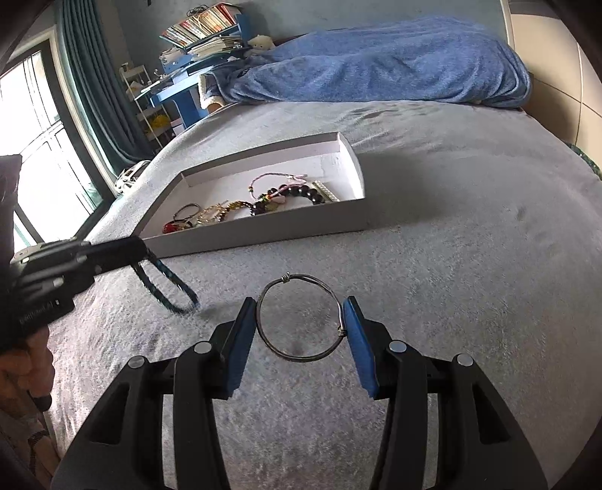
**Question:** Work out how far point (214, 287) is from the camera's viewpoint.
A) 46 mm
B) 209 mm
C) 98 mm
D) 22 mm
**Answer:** B)

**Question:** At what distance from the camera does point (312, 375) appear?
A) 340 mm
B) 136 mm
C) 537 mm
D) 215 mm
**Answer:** B)

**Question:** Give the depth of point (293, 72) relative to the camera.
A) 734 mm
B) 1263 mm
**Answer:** A)

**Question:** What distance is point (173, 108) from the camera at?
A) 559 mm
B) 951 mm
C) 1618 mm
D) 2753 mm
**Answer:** C)

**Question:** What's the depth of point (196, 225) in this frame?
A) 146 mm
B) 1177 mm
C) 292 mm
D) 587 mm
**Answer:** C)

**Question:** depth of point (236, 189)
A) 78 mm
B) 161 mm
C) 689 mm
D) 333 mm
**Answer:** D)

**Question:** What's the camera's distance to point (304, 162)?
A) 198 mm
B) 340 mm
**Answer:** B)

